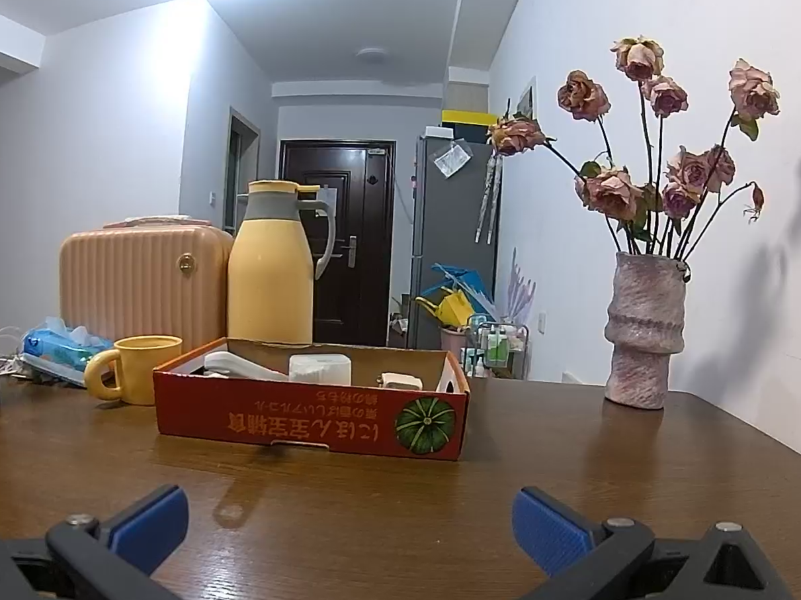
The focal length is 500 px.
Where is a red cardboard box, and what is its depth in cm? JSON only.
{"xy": [359, 416], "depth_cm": 48.6}
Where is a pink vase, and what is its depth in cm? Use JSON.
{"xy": [644, 331], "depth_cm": 66.3}
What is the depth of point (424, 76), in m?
4.07
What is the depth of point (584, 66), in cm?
137.4
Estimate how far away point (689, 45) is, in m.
0.72
